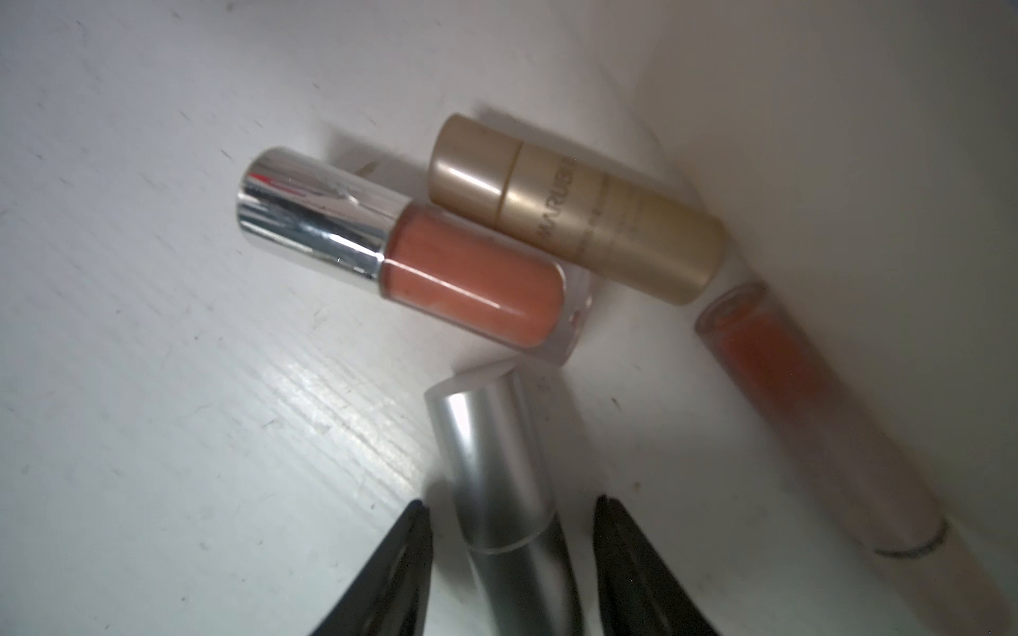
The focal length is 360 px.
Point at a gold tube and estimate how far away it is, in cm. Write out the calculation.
Location: (525, 191)
Edge pixels: (432, 152), (716, 270)
Apparent span = √((716 - 432)² + (270 - 152)²) = 308 px
True span ≈ 6.5 cm
Depth = focal length × true span / apparent span = 360 × 6.5 / 308 = 7.6 cm
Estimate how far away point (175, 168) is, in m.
0.09
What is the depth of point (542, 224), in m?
0.08
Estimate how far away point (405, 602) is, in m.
0.08
